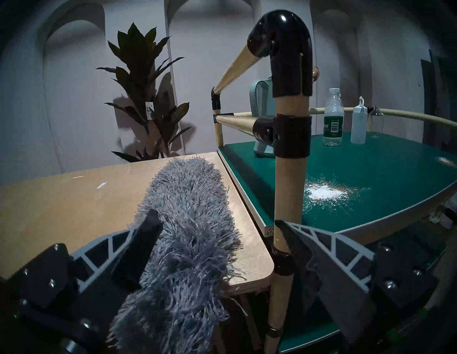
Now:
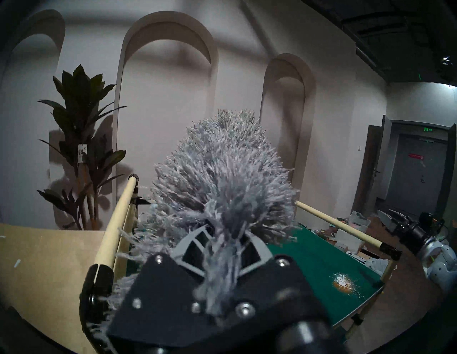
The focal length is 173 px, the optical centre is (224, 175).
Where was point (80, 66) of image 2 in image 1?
[133, 24]
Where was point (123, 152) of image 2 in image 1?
[187, 104]
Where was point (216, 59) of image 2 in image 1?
[257, 0]
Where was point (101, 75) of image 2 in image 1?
[154, 29]
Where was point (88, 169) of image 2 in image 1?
[157, 127]
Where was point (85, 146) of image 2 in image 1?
[151, 103]
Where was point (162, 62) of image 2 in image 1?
[204, 15]
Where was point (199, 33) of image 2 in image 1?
out of view
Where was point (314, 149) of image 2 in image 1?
[377, 81]
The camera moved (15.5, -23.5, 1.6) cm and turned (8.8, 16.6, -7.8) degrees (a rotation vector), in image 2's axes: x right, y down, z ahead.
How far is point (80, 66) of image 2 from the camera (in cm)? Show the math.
Match in image 1: (133, 24)
Lens distortion: too large to triangulate
Depth ≈ 78.9 cm
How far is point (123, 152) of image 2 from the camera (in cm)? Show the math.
Match in image 1: (187, 104)
Lens distortion: small
Without the rotation = (187, 104) rotated by (-8.8, -16.6, 7.8) degrees = (142, 120)
Shift in y = 120 - 152 = -32 px
Pixels from centre = 120 - 175 = -55 px
Depth = (focal length × move down - pixels from centre × move ahead) / shift = (173 × (-23.5) - (-55) × 1.6) / (-32) = (-4065.5 - (-88)) / (-32) = -3977.5 / (-32) = 124.3 cm
